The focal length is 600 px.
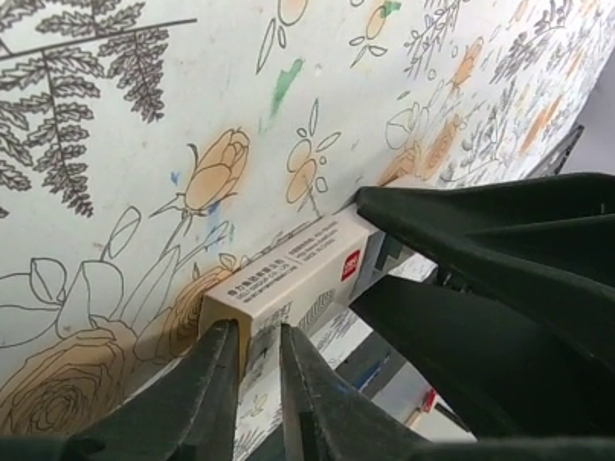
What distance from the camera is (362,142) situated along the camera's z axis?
0.18 m

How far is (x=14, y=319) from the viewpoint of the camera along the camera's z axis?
0.298ft

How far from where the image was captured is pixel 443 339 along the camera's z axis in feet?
0.63

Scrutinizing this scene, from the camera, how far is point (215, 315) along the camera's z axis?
140mm

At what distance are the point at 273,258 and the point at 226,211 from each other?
2.9 centimetres

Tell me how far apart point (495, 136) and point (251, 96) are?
24.9 cm

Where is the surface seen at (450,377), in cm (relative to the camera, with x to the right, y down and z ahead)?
(4.3, 4.5, 18.2)

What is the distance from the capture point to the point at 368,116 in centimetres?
17.2

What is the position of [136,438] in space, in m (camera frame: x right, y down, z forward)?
(-0.022, 0.027, 0.074)

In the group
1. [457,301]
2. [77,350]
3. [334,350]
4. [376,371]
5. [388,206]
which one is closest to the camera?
[77,350]

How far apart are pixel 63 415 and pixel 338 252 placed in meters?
0.08

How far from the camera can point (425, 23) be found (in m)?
0.17

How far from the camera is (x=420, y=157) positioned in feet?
0.78

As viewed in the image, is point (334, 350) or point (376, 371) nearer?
point (334, 350)

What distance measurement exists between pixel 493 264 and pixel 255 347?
2.66 inches

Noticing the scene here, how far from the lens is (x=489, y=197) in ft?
0.62

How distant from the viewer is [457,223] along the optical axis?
0.595ft

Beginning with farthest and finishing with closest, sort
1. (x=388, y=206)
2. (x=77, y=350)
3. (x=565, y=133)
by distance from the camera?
(x=565, y=133) → (x=388, y=206) → (x=77, y=350)

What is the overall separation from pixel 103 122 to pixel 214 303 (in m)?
0.06

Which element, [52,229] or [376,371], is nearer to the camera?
[52,229]

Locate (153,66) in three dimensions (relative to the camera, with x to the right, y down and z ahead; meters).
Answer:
(-0.023, -0.025, 0.091)

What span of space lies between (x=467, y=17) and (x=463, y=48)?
1.3 centimetres
